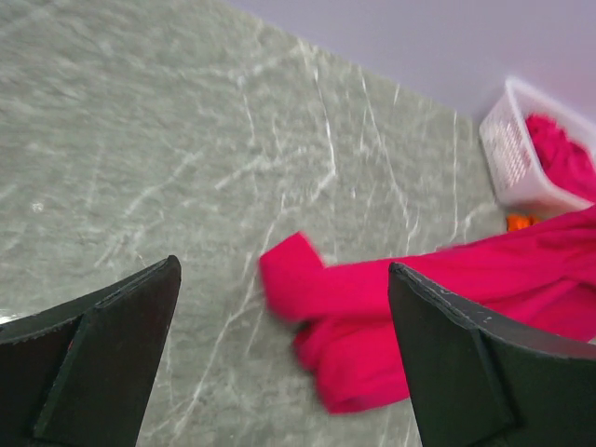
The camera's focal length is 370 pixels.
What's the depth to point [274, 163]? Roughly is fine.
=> 0.47 m.
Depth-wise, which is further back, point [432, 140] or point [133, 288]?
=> Point [432, 140].
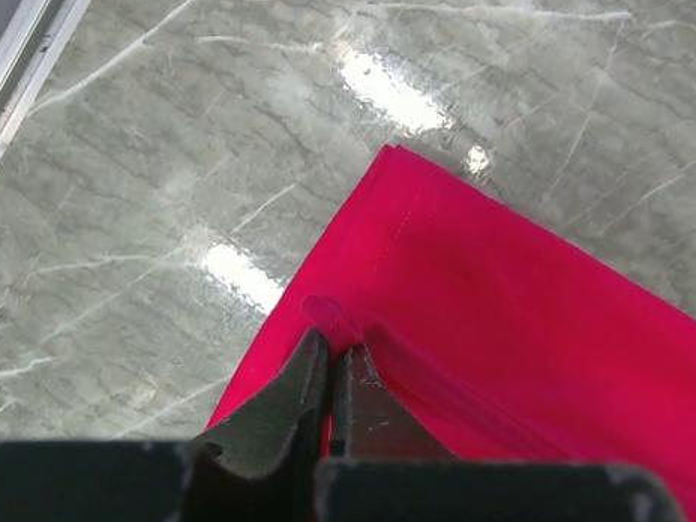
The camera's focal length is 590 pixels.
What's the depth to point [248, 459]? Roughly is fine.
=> 0.07 m.
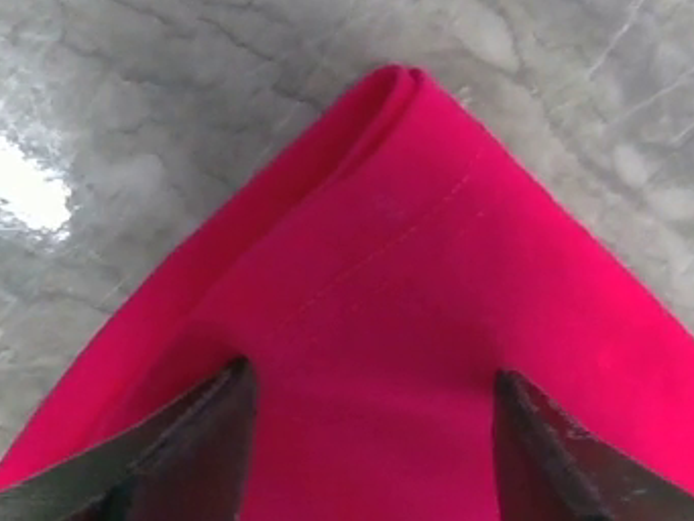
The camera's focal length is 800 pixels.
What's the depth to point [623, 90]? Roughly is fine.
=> 0.15 m.
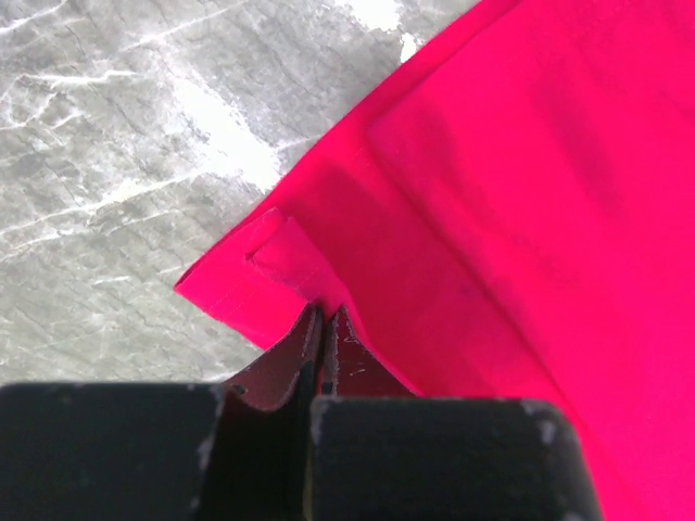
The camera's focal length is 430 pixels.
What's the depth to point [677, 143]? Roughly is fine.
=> 0.16 m.
